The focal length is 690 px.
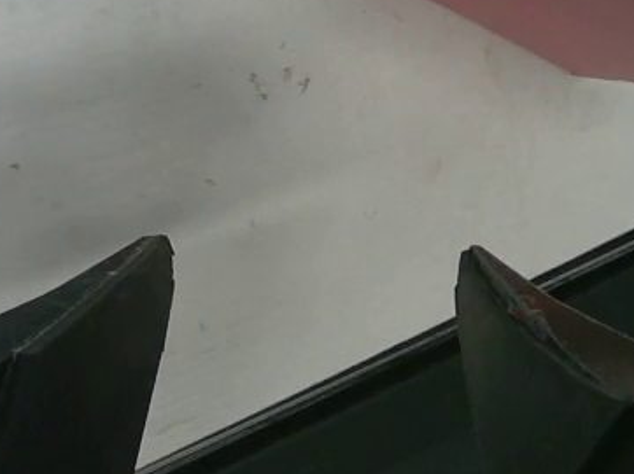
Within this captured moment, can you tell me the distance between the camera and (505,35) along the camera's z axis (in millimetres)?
263

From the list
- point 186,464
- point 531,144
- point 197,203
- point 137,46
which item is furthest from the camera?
point 531,144

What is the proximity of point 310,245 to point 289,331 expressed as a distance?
3.3 centimetres

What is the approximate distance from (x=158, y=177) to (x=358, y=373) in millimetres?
115

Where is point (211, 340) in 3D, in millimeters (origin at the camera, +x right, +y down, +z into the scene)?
(-37, 35, 244)

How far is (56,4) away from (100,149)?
0.044 metres

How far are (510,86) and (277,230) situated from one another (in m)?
0.114

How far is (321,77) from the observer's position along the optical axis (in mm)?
236

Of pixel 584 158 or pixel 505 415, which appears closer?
pixel 505 415

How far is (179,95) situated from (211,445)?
12.6cm

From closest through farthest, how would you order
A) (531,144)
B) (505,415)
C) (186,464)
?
(505,415), (186,464), (531,144)

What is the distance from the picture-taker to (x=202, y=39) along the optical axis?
21.4cm

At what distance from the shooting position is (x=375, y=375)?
11.13 inches

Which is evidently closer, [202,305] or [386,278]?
[202,305]

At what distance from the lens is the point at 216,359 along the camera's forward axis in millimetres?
247

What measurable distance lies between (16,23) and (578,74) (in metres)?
0.216

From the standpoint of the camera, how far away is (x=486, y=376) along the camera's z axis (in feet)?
0.387

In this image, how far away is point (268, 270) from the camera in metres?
0.247

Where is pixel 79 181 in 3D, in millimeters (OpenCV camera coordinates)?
(-72, -17, 209)

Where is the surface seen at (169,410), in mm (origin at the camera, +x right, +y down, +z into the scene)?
(-51, 59, 244)

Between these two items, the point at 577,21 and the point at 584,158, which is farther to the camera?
the point at 584,158

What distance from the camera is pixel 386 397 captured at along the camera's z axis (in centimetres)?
28.7

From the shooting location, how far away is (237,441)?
26.1 cm
